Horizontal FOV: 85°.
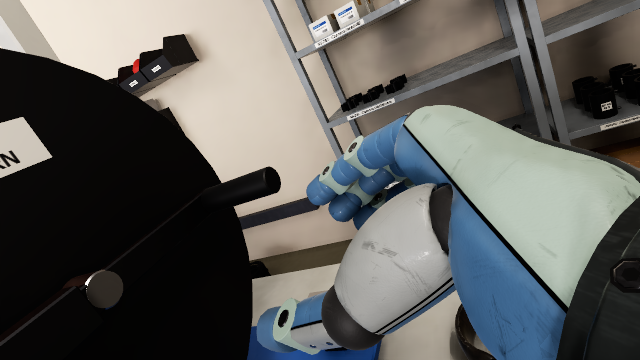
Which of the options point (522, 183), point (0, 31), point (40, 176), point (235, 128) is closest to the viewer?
point (522, 183)

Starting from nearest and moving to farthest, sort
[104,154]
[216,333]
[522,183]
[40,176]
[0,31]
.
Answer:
[522,183] < [40,176] < [104,154] < [216,333] < [0,31]

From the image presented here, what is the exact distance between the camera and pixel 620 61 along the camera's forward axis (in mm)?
1592

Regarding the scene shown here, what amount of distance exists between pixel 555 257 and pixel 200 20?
96.29 inches

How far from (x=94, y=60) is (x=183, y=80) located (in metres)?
0.758

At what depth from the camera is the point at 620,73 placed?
1.498 metres

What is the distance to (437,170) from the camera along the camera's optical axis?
84 millimetres

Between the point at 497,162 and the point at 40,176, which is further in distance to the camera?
the point at 40,176

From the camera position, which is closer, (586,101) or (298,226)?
(586,101)

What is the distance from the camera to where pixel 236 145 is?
2.480 m

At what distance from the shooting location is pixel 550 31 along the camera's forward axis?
4.380 ft

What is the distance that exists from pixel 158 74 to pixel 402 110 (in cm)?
146.5

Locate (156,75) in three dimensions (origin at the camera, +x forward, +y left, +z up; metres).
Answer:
(2.103, 0.985, 0.630)

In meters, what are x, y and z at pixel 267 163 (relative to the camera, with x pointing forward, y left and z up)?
(2.464, 0.371, 0.117)

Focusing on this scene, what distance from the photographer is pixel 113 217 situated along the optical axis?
261 millimetres

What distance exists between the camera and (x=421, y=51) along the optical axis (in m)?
1.835

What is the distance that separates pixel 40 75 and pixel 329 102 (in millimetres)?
1934

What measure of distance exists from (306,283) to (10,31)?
604 mm

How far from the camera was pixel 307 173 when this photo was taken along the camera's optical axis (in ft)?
7.859

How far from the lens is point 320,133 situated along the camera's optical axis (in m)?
2.230

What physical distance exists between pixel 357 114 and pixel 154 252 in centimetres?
148.4

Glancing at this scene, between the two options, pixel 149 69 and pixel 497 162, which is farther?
pixel 149 69

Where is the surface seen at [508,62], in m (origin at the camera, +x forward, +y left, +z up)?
(1.733, -0.936, 0.583)
